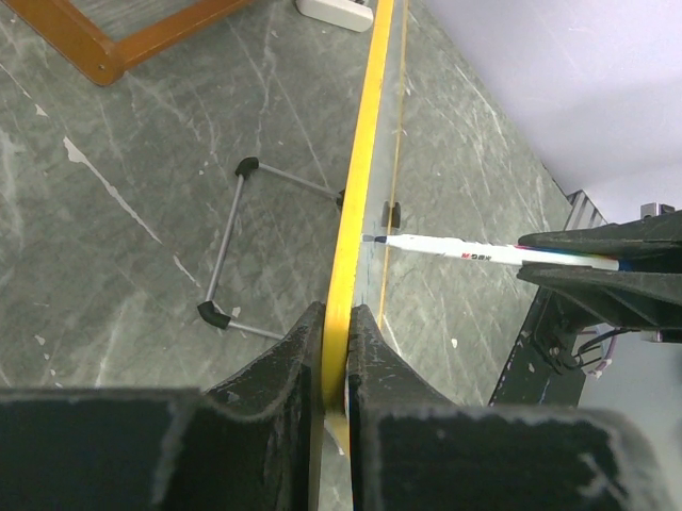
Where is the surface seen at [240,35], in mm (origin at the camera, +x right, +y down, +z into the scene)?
(-101, -222, 467)

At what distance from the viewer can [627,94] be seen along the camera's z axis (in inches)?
26.91

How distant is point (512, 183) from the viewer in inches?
26.52

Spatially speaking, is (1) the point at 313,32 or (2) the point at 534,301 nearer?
(1) the point at 313,32

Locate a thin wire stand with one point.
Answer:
(228, 249)

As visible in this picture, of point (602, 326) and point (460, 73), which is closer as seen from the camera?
point (602, 326)

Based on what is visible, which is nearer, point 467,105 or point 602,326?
point 602,326

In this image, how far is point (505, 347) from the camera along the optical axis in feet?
1.751

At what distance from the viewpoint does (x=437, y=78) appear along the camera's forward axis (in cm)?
65.9

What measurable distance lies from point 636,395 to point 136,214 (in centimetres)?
71.7

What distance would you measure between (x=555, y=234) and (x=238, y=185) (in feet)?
0.882

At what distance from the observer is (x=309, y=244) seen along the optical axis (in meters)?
0.424

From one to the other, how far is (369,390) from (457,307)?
45.0 centimetres

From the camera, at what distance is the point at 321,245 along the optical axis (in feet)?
1.420

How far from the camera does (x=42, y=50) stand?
1.144 feet

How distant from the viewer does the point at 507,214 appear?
2.094 ft

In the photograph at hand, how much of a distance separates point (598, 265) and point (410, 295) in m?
0.259

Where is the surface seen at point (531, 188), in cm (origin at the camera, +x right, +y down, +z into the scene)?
(29.6, -10.4, 70.3)
